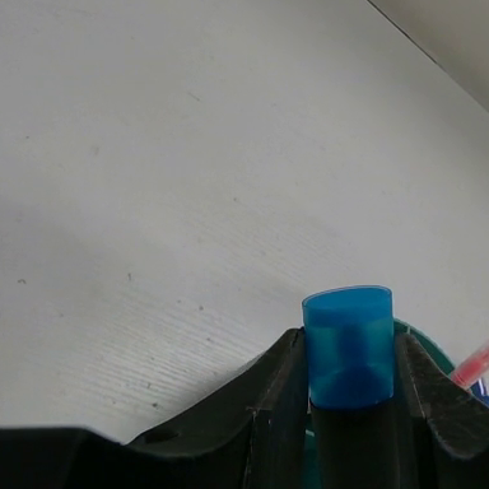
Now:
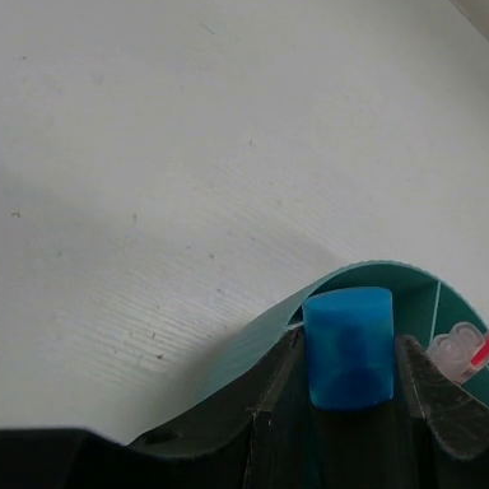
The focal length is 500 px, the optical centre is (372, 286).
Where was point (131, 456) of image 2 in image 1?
on the gripper
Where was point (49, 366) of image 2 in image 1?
[53, 419]
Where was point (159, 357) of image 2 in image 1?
[154, 405]
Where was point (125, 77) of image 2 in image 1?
[118, 146]
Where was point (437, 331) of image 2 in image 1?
hidden
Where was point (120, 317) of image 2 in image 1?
[117, 370]
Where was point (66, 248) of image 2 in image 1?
[67, 309]
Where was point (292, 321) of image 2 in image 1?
hidden
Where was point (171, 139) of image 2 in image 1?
[161, 201]
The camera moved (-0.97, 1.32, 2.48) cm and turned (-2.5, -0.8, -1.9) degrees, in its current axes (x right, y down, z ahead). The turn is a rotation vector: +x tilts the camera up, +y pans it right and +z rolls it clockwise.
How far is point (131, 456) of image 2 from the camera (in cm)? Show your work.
Match in image 1: it moves with the camera, so can't triangulate
Estimated depth ≈ 4.2 cm
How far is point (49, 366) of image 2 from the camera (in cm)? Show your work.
Match in image 1: (53, 419)
Lens distortion: too large to triangulate
Estimated depth ≈ 21.3 cm
